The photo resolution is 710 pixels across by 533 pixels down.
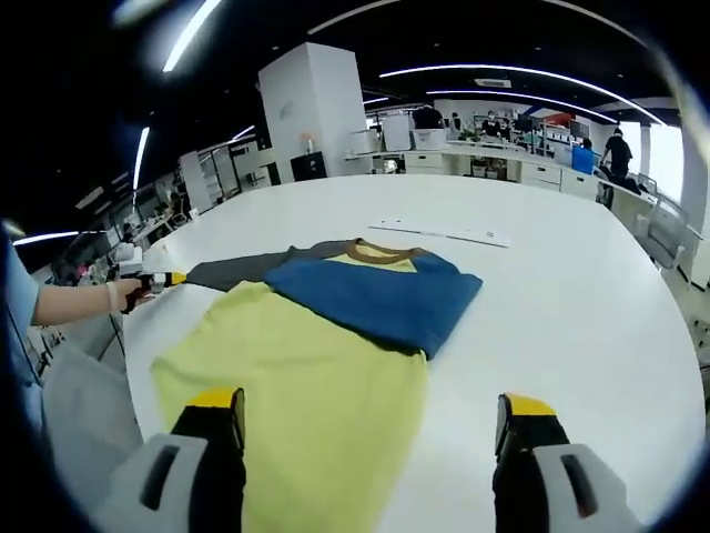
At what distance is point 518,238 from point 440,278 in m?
0.219

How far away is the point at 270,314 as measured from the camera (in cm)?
29.4

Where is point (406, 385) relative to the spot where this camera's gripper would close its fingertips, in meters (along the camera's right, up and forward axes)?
(0.022, -0.031, 0.053)

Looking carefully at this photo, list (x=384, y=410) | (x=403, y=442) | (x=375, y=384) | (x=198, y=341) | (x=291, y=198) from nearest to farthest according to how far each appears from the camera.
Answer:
(x=403, y=442) < (x=384, y=410) < (x=375, y=384) < (x=198, y=341) < (x=291, y=198)

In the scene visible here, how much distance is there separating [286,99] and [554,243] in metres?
3.260

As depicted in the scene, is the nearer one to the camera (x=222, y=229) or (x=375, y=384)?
(x=375, y=384)

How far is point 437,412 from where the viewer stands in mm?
164

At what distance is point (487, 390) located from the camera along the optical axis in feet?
0.556

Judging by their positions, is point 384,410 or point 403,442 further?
point 384,410

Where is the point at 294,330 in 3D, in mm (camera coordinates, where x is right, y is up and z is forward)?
(-85, -56, 265)

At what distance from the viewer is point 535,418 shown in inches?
2.53

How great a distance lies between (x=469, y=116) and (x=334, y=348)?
6671 millimetres

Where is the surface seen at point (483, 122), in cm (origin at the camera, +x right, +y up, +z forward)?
(282.6, 389.2, 417.6)

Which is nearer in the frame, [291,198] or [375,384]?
[375,384]

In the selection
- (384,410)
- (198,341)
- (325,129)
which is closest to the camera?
(384,410)

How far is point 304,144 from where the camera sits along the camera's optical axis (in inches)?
97.52

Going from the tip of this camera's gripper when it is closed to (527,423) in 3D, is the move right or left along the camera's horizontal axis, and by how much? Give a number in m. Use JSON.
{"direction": "right", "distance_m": 0.052}

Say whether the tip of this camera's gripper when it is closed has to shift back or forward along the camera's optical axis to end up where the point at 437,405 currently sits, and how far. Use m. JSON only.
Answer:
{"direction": "forward", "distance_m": 0.042}

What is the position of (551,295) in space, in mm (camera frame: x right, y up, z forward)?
(247, -17, 240)

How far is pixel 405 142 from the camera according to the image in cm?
205.5

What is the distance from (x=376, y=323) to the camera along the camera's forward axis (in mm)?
247

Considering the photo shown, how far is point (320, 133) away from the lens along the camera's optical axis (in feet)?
7.604

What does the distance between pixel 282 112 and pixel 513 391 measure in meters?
3.427

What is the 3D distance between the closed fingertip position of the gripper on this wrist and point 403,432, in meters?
0.063

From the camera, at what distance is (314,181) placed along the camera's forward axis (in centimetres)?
119.3

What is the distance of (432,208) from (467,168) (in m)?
4.190

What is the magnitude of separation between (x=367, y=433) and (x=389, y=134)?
99.53 inches
